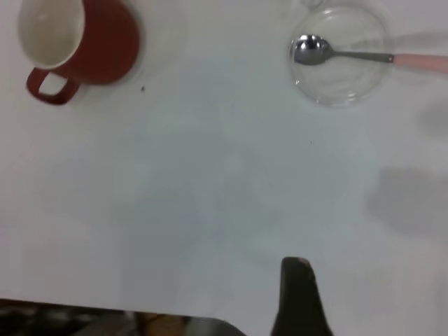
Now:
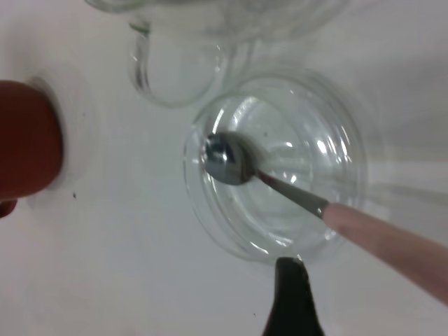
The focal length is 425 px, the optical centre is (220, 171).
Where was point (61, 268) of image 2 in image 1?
[109, 154]
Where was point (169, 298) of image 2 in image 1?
[239, 152]
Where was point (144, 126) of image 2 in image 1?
[237, 32]
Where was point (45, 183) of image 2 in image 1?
[121, 76]
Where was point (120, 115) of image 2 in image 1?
[213, 25]
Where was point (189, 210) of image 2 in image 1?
[270, 87]
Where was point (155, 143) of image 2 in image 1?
[245, 44]
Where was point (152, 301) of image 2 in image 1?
[221, 158]
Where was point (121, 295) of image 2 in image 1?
[186, 161]
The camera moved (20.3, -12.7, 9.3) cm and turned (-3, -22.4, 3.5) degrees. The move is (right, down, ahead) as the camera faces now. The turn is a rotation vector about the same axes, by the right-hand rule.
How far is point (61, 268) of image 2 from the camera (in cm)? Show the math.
Match in image 1: (109, 154)
Lens distortion: small
With the camera's turn undone = (109, 154) rotated by (3, 22.4, -3.5) degrees = (276, 134)
Shift in x = 276 − 61 = 215 px
Pixels from centre = 276 − 220 = 56 px
Depth = (focal length × move right − pixels from centre × move ahead) / shift = (425 × 20.3 − 56 × 9.3) / 215 = (8627.5 − 520.8) / 215 = 8106.7 / 215 = 37.7 cm
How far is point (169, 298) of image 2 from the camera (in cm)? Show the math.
Match in image 1: (239, 152)
Lens distortion: small
With the camera's turn undone = (239, 152) rotated by (3, 22.4, -3.5) degrees = (416, 120)
Shift in x = 416 − 169 = 247 px
Pixels from centre = 416 − 220 = 196 px
Depth = (focal length × move right − pixels from centre × move ahead) / shift = (425 × 20.3 − 196 × 9.3) / 247 = (8627.5 − 1822.8) / 247 = 6804.7 / 247 = 27.5 cm
